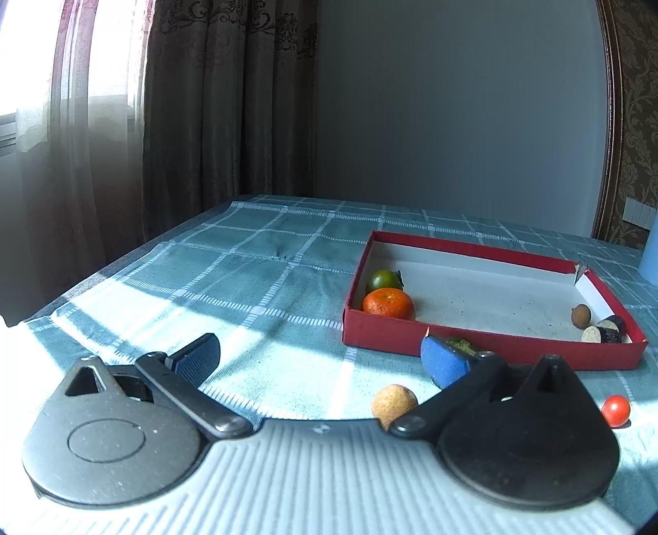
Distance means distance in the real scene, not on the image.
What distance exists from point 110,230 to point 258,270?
55.4 centimetres

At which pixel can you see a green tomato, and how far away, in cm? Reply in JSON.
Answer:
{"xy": [383, 280], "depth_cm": 27.1}

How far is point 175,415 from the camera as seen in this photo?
0.061 m

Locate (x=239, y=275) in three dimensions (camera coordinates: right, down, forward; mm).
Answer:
(-90, 15, 329)

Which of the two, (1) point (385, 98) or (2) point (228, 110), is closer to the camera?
(2) point (228, 110)

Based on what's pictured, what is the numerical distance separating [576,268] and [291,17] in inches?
49.89

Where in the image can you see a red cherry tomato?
[616, 410]

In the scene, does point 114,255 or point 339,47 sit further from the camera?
point 339,47

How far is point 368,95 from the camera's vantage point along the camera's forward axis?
3.752ft

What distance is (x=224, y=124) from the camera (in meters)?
0.790

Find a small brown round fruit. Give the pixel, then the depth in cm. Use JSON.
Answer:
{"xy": [581, 316], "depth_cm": 23.7}

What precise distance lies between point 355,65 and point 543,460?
1.390 m

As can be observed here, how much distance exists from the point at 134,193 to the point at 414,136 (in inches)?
40.36

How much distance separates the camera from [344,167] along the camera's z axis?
4.289 ft

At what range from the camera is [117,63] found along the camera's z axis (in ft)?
1.699

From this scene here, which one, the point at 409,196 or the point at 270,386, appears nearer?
the point at 270,386

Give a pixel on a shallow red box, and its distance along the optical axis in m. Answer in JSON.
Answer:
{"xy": [487, 344], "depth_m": 0.198}

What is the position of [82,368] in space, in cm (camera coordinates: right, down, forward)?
(-8.1, 3.6, 7.5)

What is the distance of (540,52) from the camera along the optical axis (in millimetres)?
743

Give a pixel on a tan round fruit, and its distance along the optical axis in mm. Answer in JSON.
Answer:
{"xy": [394, 403], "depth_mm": 155}

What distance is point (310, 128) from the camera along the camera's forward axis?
1.267 m

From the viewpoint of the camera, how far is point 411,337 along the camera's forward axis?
0.213 m

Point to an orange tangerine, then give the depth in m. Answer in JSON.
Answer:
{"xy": [388, 303], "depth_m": 0.233}
